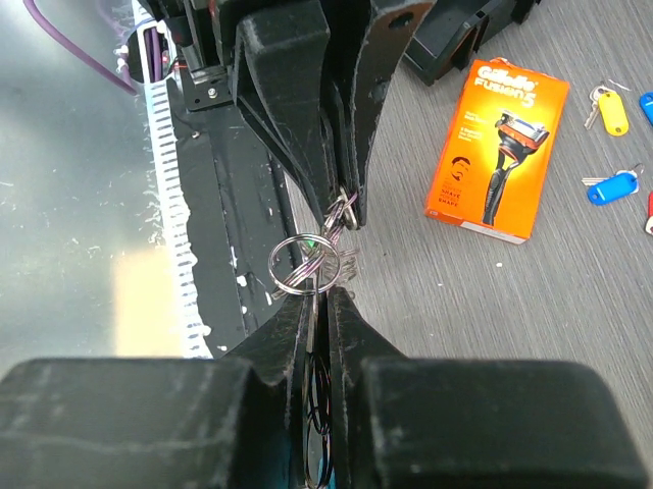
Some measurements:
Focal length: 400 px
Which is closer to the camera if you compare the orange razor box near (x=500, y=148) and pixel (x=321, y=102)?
pixel (x=321, y=102)
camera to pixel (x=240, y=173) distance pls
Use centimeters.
43.7 cm
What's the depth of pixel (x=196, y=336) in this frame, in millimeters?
402 mm
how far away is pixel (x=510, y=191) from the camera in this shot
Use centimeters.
38.6 cm
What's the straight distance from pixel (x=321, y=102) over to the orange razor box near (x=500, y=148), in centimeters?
29.9 cm
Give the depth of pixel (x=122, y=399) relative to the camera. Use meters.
0.032 m
